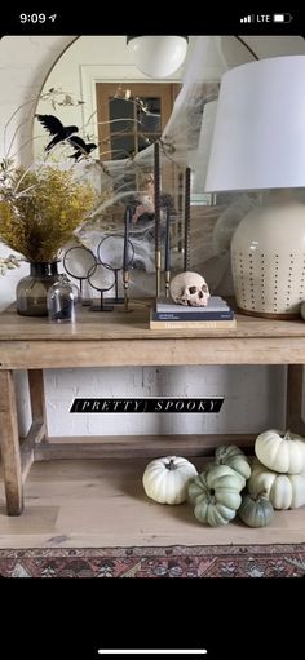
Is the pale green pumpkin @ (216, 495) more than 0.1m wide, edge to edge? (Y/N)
Y
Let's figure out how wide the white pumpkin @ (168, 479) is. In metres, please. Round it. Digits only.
0.2
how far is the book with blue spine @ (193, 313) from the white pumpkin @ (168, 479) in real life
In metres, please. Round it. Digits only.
0.7
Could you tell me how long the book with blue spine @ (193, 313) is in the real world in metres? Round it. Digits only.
0.3
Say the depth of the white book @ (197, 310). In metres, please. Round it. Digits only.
2.6
